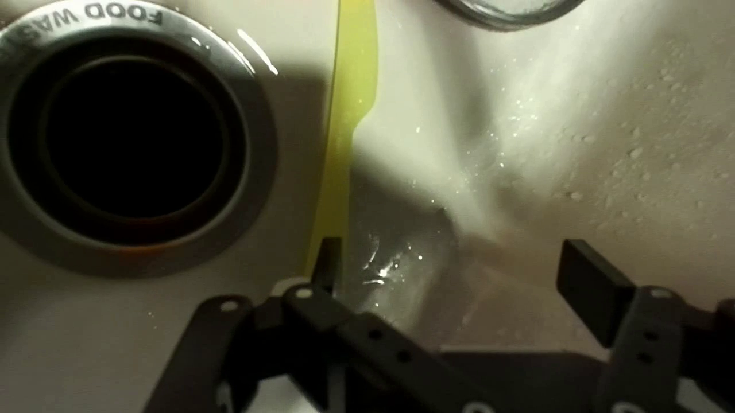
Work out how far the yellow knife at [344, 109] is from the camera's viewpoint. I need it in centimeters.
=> 20.8
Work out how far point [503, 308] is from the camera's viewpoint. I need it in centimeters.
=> 22.2
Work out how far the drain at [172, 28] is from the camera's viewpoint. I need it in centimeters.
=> 17.3
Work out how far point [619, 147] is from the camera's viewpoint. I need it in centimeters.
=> 21.7
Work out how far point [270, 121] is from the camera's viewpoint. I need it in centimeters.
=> 19.6
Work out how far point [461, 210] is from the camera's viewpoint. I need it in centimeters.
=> 24.1
